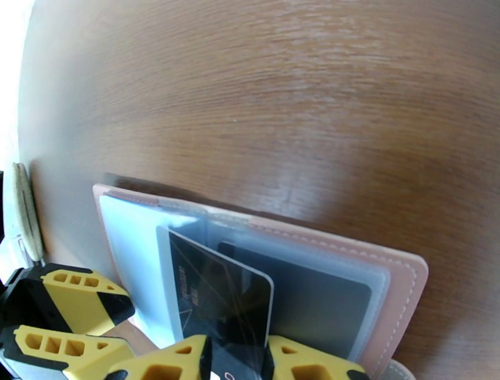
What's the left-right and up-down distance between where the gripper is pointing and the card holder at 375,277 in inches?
1.3 inches right; 1.5 inches up
